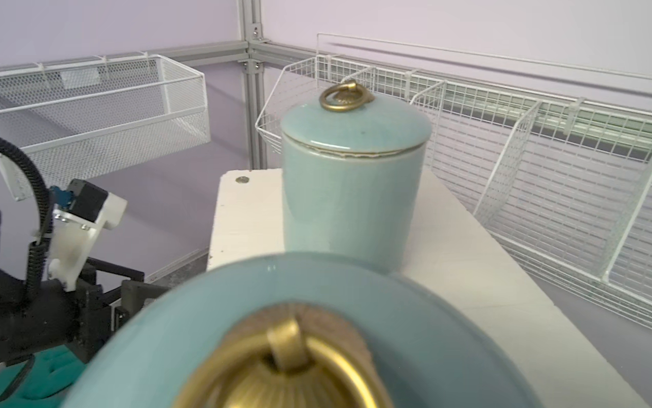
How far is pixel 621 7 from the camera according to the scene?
34.9 centimetres

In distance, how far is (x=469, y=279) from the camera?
21.7 cm

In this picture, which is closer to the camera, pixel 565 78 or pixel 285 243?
pixel 285 243

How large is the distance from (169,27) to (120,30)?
84mm

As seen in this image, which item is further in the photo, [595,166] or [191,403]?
[595,166]

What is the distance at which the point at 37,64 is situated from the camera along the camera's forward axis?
45.2cm

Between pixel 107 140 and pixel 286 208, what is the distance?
357 millimetres

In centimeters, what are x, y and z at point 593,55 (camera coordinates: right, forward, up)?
(26.7, 37.3, 13.9)

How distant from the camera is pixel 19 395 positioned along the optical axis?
1.471 feet

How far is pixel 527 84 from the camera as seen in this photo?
417 mm

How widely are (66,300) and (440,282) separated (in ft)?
0.993

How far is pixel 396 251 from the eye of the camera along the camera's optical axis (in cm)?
20.3

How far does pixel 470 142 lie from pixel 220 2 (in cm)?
51.0

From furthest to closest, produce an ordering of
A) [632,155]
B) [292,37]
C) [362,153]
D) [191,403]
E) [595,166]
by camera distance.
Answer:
1. [292,37]
2. [595,166]
3. [632,155]
4. [362,153]
5. [191,403]

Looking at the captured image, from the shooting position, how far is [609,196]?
1.350ft

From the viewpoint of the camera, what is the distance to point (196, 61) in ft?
2.068

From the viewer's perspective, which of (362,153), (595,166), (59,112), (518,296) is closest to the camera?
(362,153)

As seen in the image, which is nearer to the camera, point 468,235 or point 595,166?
point 468,235

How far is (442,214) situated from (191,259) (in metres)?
0.649

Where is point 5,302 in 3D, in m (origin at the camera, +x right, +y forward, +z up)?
(-0.250, 0.248, -0.072)

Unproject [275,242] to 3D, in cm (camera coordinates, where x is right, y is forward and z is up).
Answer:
(-3.6, 23.6, -2.4)

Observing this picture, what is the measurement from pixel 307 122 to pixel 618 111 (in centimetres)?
36.0

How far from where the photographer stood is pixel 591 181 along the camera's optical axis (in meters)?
0.417
